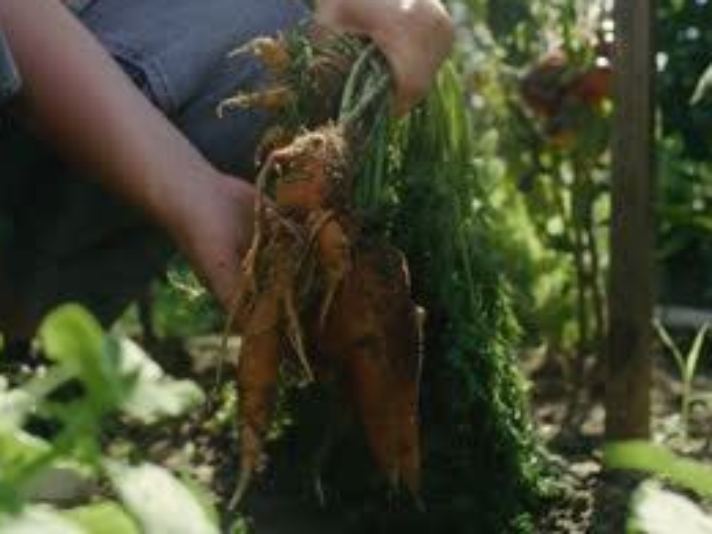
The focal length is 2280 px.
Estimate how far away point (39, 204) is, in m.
1.684
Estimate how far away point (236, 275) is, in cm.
135.6
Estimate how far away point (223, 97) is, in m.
1.596
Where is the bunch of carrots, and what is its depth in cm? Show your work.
Position in the image: (327, 258)
Edge pixels: (305, 34), (392, 483)
Size in pixels = √((392 - 305)² + (483 - 34)²) = 457 px
Actual size ≈ 27.2 cm
Distance from the camera = focal length · actual size / size in pixels = 2280 · 27.2 / 457 = 135.7 cm
